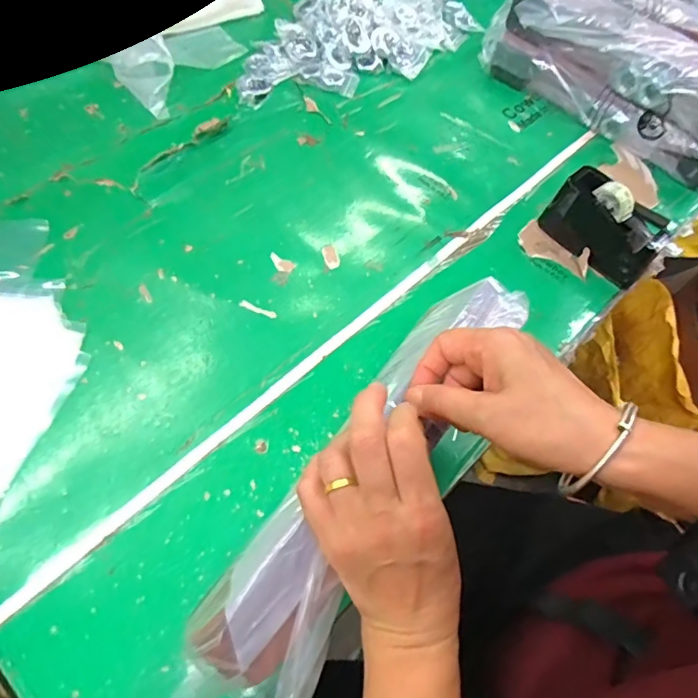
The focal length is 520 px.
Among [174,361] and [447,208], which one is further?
[447,208]

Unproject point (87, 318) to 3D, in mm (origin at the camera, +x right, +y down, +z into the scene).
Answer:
(-221, -25, 450)

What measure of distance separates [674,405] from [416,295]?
48.5cm

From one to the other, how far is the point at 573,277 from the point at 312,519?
0.361m

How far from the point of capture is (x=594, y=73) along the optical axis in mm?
582

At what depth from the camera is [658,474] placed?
0.249 meters

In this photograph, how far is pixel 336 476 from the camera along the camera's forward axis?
11.47 inches

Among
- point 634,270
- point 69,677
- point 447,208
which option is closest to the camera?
point 69,677

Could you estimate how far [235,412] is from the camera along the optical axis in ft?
1.385

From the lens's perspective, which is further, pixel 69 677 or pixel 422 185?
pixel 422 185

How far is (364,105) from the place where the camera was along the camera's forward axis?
0.608 meters

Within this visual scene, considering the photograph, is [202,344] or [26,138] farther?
[26,138]

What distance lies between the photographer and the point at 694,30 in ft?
1.840

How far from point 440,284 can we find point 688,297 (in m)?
0.555

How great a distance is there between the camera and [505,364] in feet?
0.958

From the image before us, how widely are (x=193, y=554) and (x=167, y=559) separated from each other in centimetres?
1.7

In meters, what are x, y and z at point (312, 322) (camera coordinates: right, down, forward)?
(-0.032, -0.024, 0.464)

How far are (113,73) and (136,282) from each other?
0.969 feet

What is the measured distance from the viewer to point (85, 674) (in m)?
0.333

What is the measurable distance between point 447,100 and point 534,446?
19.77 inches

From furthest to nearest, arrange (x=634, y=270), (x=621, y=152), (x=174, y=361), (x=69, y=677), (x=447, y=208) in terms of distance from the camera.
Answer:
(x=621, y=152) → (x=447, y=208) → (x=634, y=270) → (x=174, y=361) → (x=69, y=677)

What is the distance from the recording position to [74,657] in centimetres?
33.7

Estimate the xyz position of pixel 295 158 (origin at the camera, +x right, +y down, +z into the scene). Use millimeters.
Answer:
(-57, -205, 563)
